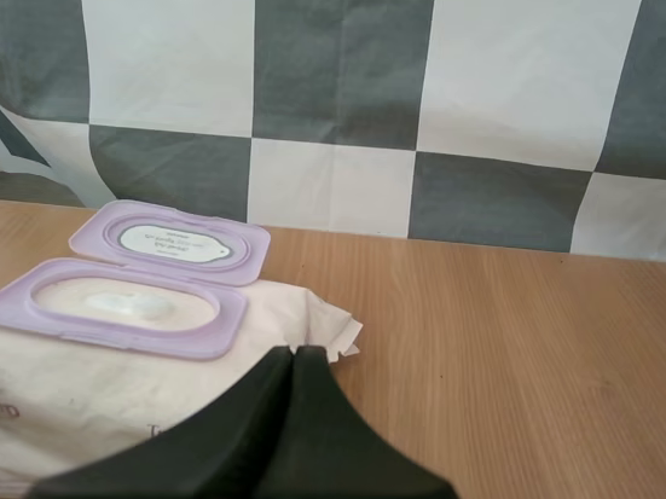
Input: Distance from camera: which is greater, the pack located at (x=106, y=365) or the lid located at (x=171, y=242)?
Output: lid
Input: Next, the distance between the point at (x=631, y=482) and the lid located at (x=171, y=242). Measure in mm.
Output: 294
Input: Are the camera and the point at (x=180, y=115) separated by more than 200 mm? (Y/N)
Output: Y.
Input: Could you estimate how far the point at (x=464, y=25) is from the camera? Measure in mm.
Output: 378
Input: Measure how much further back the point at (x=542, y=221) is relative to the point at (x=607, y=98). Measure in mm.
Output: 61
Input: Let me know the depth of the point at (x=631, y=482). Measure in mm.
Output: 242
